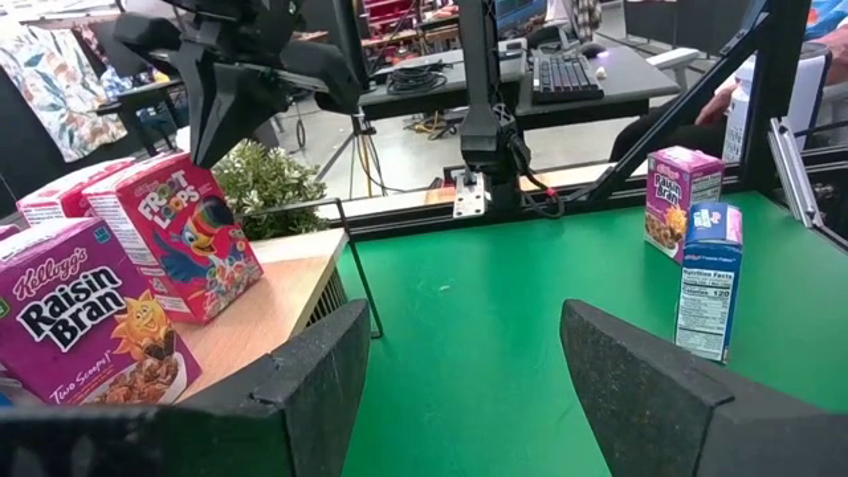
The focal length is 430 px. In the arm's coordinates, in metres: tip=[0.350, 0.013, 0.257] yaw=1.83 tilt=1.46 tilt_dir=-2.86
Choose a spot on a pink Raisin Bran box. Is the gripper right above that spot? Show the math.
Pink Raisin Bran box: at (93, 349)
Spot straight below the gripper: below the picture
Gap right in the picture ≈ -0.202 m
Gap up in the picture ≈ 0.088 m
Picture right, in the arm's axes = (cos(yaw), sin(yaw)) = (cos(1.83), sin(1.83)) = (-0.256, 0.967)
Picture up, in the arm's axes = (-sin(yaw), cos(yaw)) = (-0.967, -0.256)
Move = gap right × picture right + gap up × picture up = -0.202 × (-0.256, 0.967) + 0.088 × (-0.967, -0.256) = (-0.033, -0.218) m
Target = tip + move = (0.350, 0.013) + (-0.033, -0.218) = (0.317, -0.205) m
Distance to move = √((-0.033)² + (-0.218)²) = 0.220 m
Lined up (within 0.02 m)? 0.220 ≥ 0.02, so no
